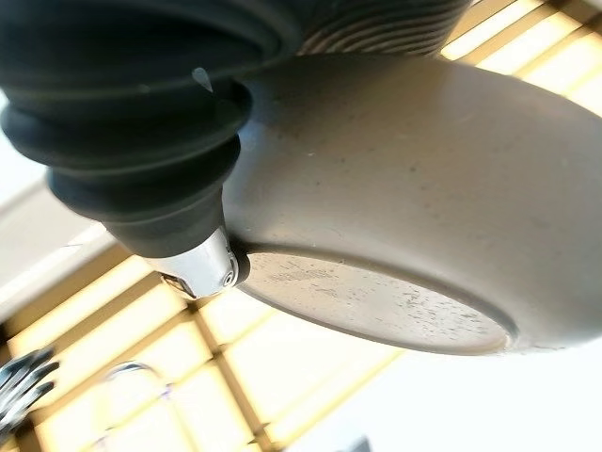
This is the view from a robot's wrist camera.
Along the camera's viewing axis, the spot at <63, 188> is 79 millimetres out.
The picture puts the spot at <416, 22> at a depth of 79 millimetres.
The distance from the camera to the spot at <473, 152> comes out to 97 millimetres.
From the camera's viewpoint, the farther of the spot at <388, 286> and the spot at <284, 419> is the spot at <284, 419>.
